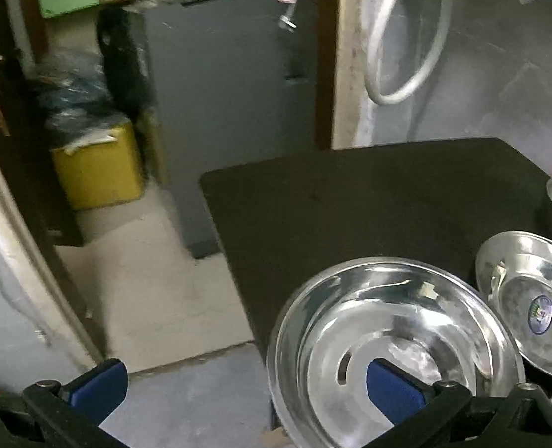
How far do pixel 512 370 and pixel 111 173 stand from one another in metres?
1.560

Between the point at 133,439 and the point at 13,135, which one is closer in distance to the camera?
the point at 133,439

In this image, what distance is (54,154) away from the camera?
1.271 meters

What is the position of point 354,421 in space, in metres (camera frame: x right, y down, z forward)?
(0.048, 0.114, 0.192)

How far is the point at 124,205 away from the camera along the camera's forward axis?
5.221ft

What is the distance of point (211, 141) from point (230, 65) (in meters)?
0.235

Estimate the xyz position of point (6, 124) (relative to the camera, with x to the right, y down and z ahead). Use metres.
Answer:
(-0.912, -0.380, 1.007)

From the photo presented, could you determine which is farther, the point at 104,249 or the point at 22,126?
the point at 104,249

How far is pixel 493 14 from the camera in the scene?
0.454 meters

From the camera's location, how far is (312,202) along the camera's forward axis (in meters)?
0.361

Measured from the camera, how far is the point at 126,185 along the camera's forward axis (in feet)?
5.024

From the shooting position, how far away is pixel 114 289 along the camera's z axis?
1.223 meters

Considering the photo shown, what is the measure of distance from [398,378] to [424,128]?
711mm

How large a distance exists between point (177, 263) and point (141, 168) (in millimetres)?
563

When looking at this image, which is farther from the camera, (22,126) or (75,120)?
(75,120)

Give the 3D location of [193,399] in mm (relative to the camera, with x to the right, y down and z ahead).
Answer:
(-227, 483, 929)

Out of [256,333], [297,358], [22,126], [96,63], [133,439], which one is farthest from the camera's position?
[96,63]

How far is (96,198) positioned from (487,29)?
1.547 meters

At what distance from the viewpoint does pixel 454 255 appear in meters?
0.309

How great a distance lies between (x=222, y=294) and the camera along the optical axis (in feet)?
4.012

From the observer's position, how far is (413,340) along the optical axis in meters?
0.229

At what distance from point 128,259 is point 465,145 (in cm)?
122.5

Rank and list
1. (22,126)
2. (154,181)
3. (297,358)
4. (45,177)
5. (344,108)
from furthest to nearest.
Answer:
(154,181)
(45,177)
(22,126)
(344,108)
(297,358)
